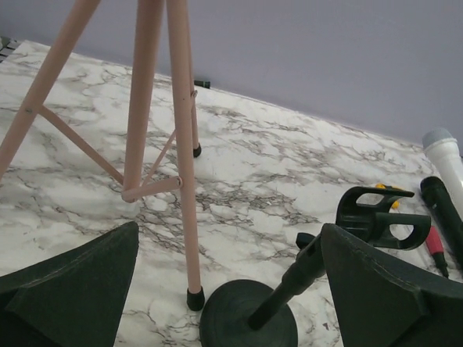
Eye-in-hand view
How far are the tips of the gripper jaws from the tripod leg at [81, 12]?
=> Approx. 0.198 m.
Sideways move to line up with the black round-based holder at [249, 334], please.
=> 0.013 m to the right.
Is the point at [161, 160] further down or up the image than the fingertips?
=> Up.
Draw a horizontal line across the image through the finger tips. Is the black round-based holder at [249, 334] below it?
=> Yes.
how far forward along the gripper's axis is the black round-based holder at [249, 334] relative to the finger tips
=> Approx. 0.010 m.
